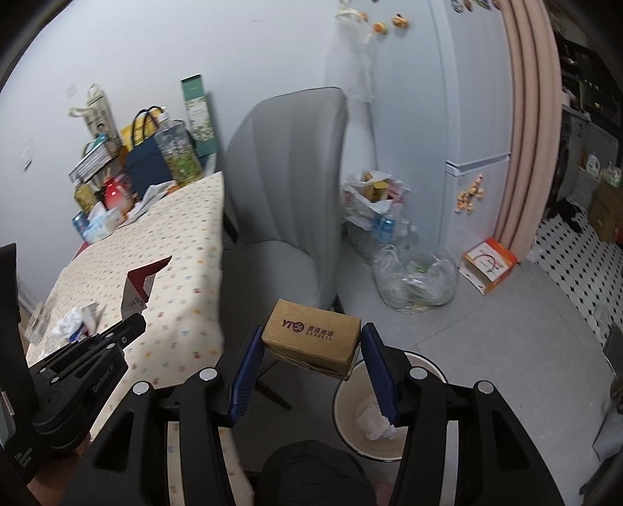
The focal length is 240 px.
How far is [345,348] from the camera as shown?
0.103 m

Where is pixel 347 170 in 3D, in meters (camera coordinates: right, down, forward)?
(0.185, -0.499, 1.156)

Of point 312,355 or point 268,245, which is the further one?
point 268,245

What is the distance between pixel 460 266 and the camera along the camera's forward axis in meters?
1.039

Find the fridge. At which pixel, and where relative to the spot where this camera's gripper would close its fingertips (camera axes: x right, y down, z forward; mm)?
(467, 116), offset (506, -524, 407)

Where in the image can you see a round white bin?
[347, 408]

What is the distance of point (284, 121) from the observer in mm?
568

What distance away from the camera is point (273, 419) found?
2.532 ft

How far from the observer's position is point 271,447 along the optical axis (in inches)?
27.19

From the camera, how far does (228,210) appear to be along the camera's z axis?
1015 millimetres

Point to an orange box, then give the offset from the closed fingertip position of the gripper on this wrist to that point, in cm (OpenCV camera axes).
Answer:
(491, 265), offset (85.0, -4.3, 76.9)

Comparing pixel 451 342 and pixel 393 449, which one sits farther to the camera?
pixel 451 342

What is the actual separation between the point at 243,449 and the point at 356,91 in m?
1.555

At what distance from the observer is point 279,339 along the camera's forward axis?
0.111 meters

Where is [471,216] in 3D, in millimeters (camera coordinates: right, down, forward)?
(689, -215, 847)

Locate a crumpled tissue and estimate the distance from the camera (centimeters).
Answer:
[376,426], 53.2 centimeters

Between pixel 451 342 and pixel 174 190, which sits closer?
pixel 174 190

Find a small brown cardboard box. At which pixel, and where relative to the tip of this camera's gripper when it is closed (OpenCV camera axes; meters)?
(312,338), offset (-0.001, -0.003, -0.021)

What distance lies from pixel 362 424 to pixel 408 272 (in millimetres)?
589

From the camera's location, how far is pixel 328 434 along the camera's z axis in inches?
27.59

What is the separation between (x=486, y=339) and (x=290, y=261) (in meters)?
0.866

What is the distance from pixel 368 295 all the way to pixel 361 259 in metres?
0.242
